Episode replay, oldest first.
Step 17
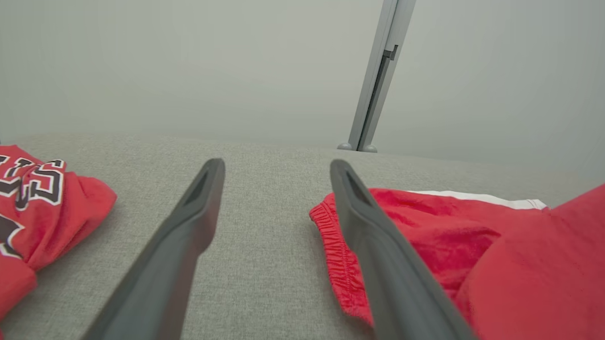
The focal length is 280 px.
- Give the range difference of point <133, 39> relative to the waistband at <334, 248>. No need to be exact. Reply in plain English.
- Close to 35 centimeters.
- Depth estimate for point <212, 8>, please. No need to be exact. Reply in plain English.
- Approximately 56 centimeters.
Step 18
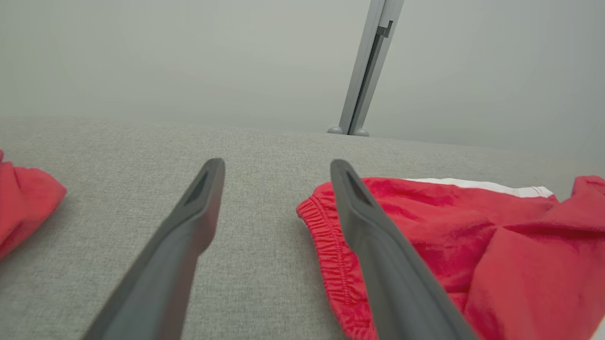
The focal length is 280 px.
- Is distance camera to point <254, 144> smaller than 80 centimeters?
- yes
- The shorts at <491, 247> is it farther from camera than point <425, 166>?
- no
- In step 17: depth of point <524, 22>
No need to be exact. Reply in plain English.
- Close to 62 centimeters.
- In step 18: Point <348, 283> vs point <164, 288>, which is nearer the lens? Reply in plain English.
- Going with point <164, 288>.
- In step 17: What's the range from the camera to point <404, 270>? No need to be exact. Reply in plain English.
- It's about 7 centimeters away.
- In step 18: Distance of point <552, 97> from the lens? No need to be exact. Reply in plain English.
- Approximately 73 centimeters.
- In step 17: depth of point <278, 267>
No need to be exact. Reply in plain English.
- Its depth is about 23 centimeters.
